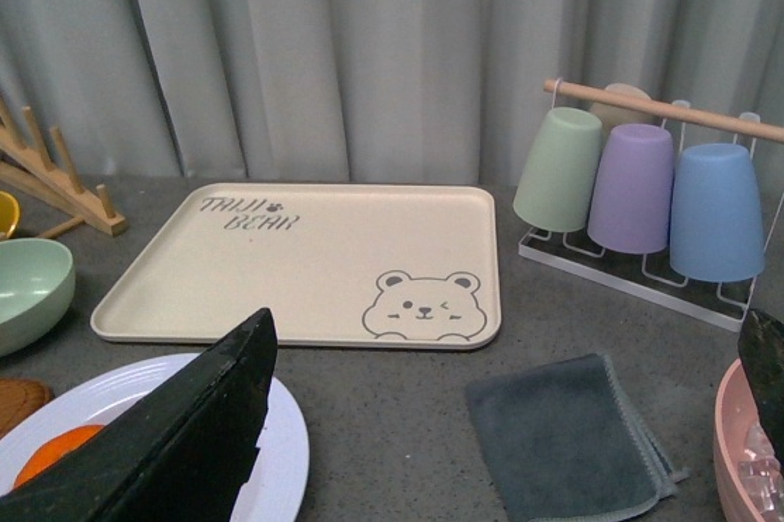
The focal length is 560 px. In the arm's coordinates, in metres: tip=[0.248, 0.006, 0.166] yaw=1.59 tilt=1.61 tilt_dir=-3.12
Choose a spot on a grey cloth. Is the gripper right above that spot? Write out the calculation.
Grey cloth: at (573, 460)
Spot straight below the gripper: below the picture
Offset right in the picture: about 0.070 m
Offset up in the picture: about 0.180 m
Picture right, in the arm's axes = (cos(yaw), sin(yaw)) = (cos(1.59), sin(1.59)) = (-0.019, 1.000)
Picture up, in the arm's axes = (-sin(yaw), cos(yaw)) = (-1.000, -0.019)
Move = offset right * picture right + offset up * picture up = 0.070 * (-0.019, 1.000) + 0.180 * (-1.000, -0.019) = (-0.181, 0.067) m
Goal = tip + move = (0.248, 0.006) + (-0.181, 0.067) = (0.067, 0.073) m
Length of the move = sqrt((-0.181)^2 + 0.067^2) = 0.193 m
Lined up (within 0.02 m)? 0.193 >= 0.02, so no
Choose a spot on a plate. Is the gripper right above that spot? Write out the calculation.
Plate: at (270, 498)
Spot straight below the gripper: below the picture
Offset right in the picture: about -0.127 m
Offset up in the picture: about 0.140 m
Picture right, in the arm's axes = (cos(yaw), sin(yaw)) = (cos(1.59), sin(1.59)) = (-0.019, 1.000)
Picture up, in the arm's axes = (-sin(yaw), cos(yaw)) = (-1.000, -0.019)
Move = offset right * picture right + offset up * picture up = -0.127 * (-0.019, 1.000) + 0.140 * (-1.000, -0.019) = (-0.138, -0.130) m
Goal = tip + move = (0.248, 0.006) + (-0.138, -0.130) = (0.110, -0.124) m
Length of the move = sqrt((-0.138)^2 + (-0.130)^2) = 0.190 m
Lined up (within 0.02 m)? 0.190 >= 0.02, so no
